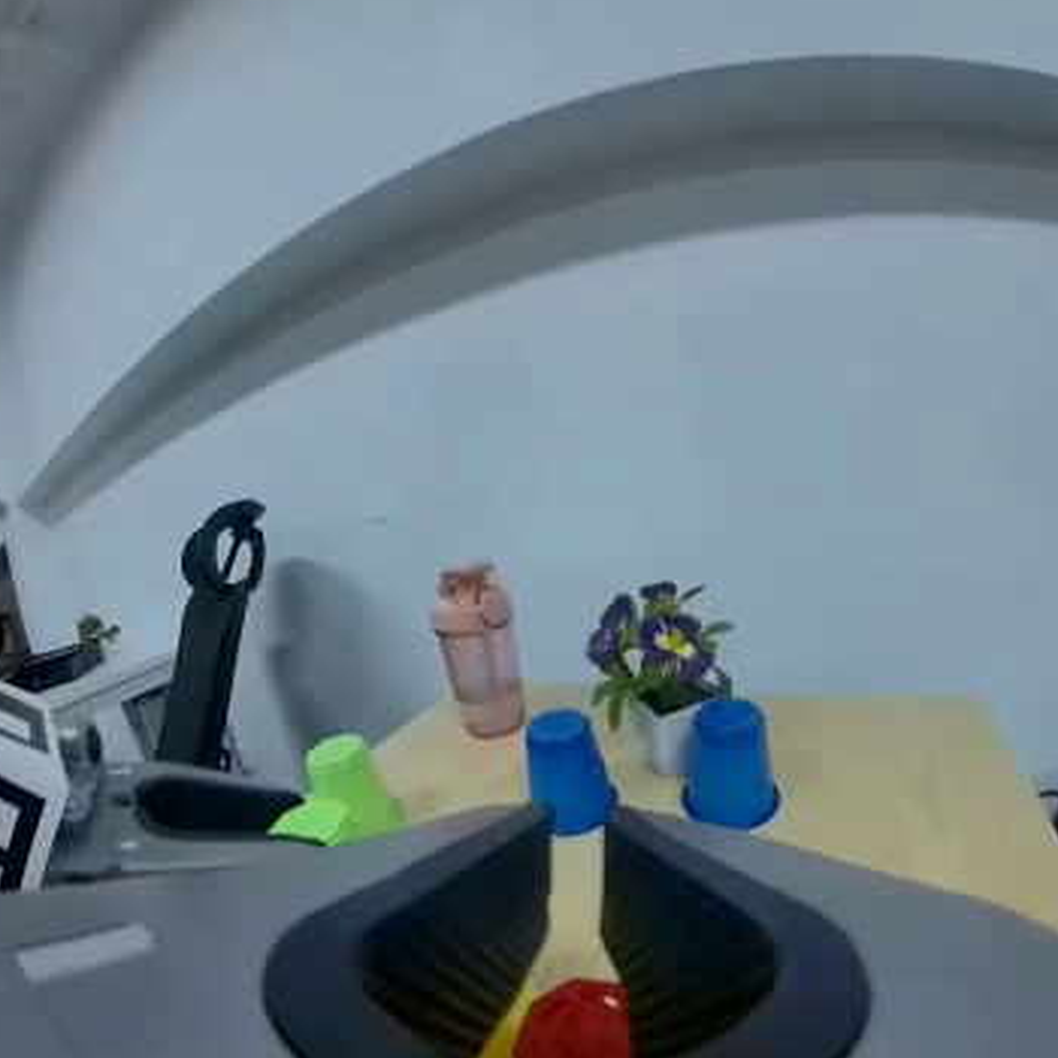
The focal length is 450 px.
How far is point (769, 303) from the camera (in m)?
0.549
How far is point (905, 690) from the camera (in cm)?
62.3
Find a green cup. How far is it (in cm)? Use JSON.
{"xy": [343, 775], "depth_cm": 30.8}
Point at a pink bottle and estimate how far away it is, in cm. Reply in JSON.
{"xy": [476, 612], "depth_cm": 41.4}
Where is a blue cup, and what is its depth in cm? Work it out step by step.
Pixel: (563, 751)
Edge pixels: (530, 785), (601, 759)
Size in pixels = √((601 - 530)² + (785 - 759)²) = 76 px
Physical size ≈ 5.5 cm
Distance from the camera = focal length × physical size / size in pixels = 450 × 5.5 / 76 = 32.6 cm
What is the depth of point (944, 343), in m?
0.489
